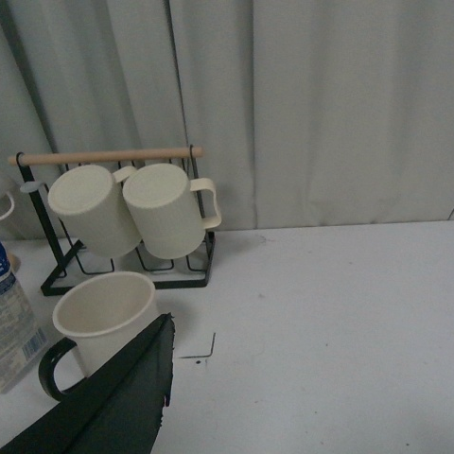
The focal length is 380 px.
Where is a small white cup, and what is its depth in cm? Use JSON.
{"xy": [109, 307], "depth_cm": 41.3}
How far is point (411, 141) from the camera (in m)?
0.55
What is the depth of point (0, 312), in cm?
34.4
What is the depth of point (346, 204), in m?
0.62
